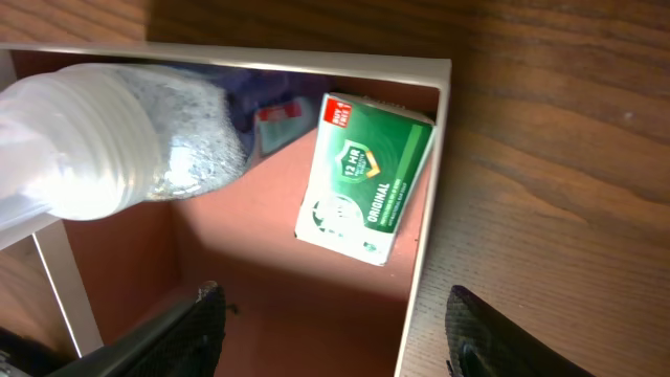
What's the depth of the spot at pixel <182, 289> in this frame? about 28.4 centimeters
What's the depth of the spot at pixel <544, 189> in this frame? about 17.2 centimeters
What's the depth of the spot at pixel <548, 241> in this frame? about 18.2 centimeters
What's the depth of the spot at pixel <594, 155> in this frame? about 16.0 centimeters
